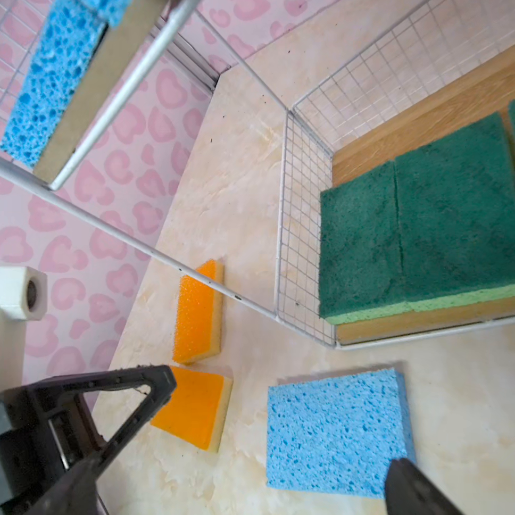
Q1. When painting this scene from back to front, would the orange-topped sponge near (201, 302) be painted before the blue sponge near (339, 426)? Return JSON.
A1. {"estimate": "yes"}

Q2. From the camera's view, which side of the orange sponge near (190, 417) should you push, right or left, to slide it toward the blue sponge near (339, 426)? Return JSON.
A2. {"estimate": "left"}

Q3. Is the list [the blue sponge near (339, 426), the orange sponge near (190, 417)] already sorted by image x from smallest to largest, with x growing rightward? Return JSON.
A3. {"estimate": "no"}

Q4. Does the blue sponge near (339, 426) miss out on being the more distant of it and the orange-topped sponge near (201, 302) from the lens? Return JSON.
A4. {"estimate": "yes"}

